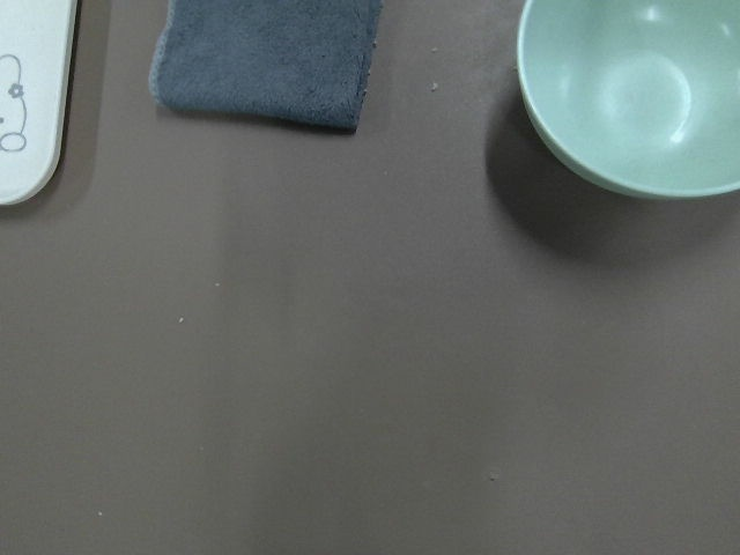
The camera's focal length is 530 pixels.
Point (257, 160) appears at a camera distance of 308 mm.
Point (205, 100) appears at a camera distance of 305 mm.
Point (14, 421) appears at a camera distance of 313 mm.
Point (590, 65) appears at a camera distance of 276 mm.
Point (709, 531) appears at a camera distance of 258 mm.
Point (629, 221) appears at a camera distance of 277 mm.
